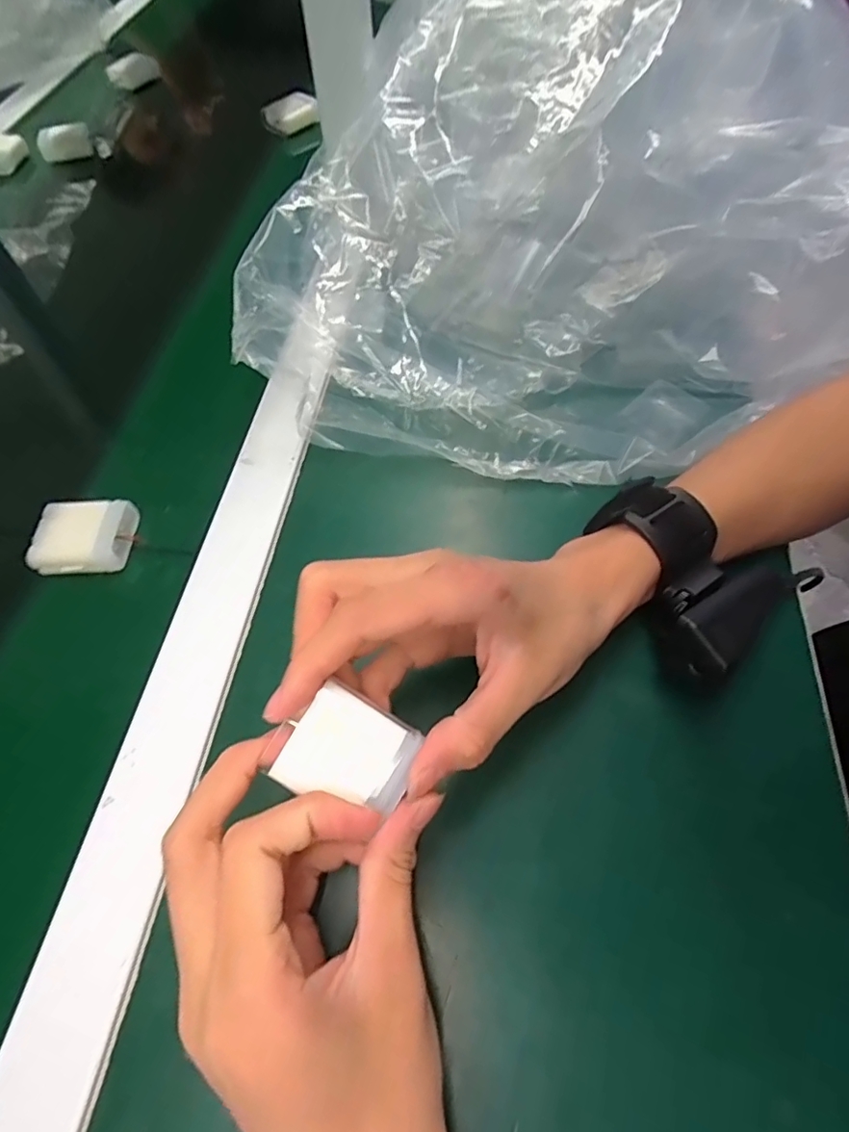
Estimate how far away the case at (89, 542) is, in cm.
32.0
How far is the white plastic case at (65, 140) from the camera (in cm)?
57.6
